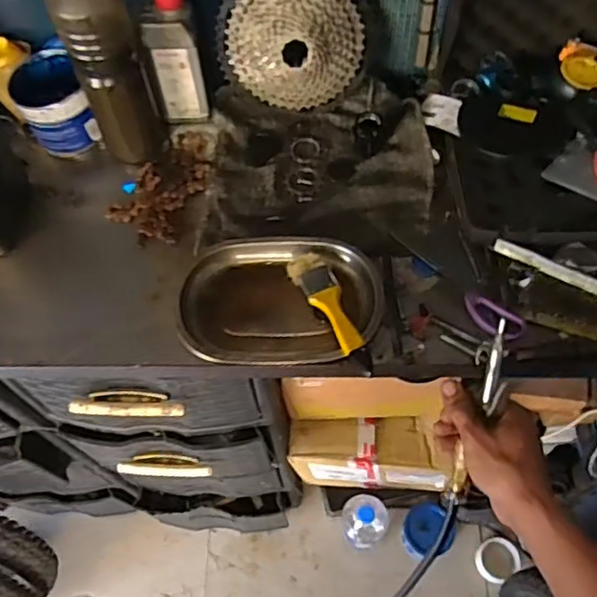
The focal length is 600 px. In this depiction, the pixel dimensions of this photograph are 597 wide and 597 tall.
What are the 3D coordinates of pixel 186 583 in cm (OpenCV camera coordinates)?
(-24.4, 61.8, 130.3)

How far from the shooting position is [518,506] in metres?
0.477

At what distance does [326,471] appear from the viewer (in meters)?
1.100

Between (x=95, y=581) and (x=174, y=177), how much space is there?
3.248ft

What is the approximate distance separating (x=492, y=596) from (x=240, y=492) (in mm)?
577

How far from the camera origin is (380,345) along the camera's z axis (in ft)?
2.095

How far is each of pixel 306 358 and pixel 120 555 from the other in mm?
957

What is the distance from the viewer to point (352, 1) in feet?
2.314

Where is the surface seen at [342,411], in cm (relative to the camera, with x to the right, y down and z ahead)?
(7.4, 19.0, 100.7)

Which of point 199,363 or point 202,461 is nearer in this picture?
point 199,363

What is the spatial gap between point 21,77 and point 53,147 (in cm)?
8.9

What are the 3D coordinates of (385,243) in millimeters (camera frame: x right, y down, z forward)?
(100, -64, 697)

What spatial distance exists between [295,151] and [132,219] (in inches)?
8.82

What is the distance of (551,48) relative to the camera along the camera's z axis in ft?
2.428

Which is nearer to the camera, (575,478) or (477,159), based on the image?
(477,159)

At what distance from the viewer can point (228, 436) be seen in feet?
2.838

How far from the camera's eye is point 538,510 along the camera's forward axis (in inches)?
18.38

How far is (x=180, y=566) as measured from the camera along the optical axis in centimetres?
132.4

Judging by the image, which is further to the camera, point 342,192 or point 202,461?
point 202,461

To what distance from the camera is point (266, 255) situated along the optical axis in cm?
68.5

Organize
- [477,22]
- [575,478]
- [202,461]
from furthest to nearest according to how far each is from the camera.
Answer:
[575,478] → [202,461] → [477,22]

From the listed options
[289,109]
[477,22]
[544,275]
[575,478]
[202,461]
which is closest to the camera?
[544,275]

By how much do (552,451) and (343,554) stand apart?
507 mm
